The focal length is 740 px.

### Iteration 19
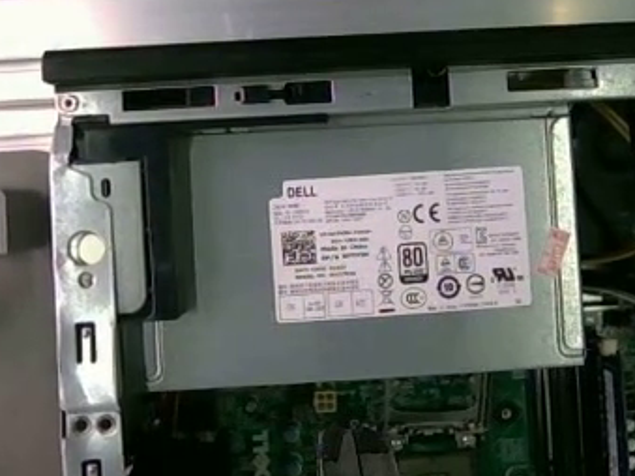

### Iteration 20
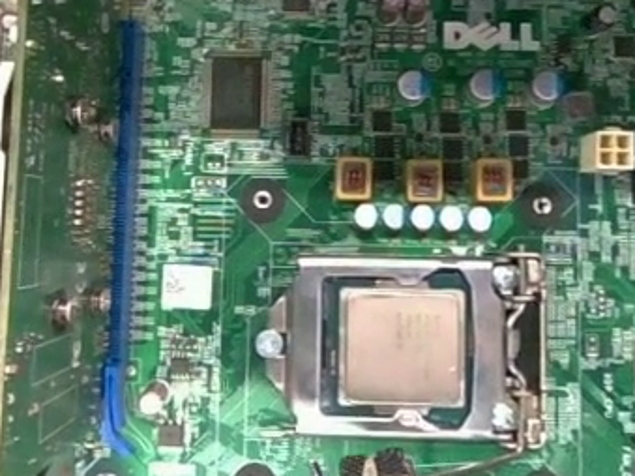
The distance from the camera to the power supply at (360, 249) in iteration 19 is 22.4 centimetres.
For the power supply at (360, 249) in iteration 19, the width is 7.9 centimetres.
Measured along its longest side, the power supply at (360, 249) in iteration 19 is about 11.6 centimetres.
